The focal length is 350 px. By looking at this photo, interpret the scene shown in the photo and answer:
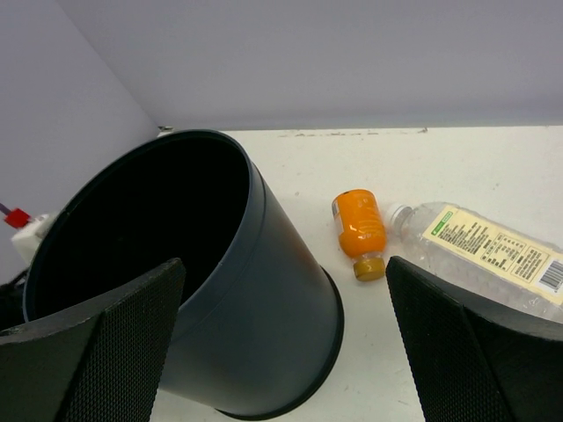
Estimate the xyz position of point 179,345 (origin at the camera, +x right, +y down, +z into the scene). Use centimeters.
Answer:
(-7.5, 8.9, 23.7)

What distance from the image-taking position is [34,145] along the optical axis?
2.282 ft

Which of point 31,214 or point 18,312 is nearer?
point 18,312

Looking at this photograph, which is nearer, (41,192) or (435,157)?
(435,157)

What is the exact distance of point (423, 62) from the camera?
530 millimetres

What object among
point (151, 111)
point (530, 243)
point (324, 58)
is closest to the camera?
point (530, 243)

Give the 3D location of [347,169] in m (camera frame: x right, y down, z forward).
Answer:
(0.101, -0.081, 0.591)

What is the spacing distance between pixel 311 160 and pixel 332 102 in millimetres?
125

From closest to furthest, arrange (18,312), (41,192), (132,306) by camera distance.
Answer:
(132,306), (18,312), (41,192)

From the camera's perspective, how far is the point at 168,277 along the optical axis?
128 mm

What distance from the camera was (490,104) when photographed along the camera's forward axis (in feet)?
1.783

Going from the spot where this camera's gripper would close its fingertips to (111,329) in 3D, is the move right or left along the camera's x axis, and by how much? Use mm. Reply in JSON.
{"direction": "left", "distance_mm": 43}

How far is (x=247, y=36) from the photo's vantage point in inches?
23.82

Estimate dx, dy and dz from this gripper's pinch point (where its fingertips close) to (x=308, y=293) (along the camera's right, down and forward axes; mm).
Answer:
(21, 58, 194)

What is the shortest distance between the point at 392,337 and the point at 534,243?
0.182m

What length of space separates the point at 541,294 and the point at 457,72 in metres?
0.362

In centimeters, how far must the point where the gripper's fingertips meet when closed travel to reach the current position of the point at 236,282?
10.2

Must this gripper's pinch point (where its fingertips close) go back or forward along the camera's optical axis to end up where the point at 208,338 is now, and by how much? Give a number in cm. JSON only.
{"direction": "forward", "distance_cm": 9.8}

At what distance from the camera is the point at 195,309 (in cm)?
22.3

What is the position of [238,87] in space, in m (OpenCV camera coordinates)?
(-0.103, -0.267, 0.713)

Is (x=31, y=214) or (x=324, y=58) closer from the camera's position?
(x=324, y=58)

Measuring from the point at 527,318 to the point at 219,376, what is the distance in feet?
0.856

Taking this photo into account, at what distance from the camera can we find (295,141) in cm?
68.3

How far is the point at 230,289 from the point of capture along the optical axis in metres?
0.239

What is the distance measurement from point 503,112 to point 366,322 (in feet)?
1.314

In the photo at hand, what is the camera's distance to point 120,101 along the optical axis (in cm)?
84.9

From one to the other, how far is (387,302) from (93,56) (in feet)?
2.678
